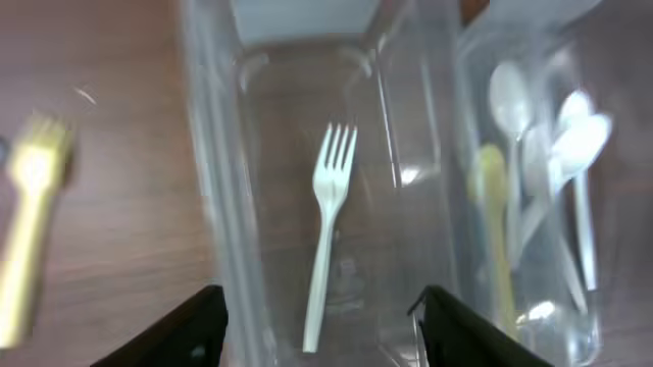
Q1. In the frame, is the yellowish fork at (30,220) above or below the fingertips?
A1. Above.

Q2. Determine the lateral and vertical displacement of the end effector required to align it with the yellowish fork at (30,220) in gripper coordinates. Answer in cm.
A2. 20.1 centimetres to the left, then 4.8 centimetres down.

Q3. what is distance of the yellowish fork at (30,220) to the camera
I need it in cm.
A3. 22.2 centimetres.

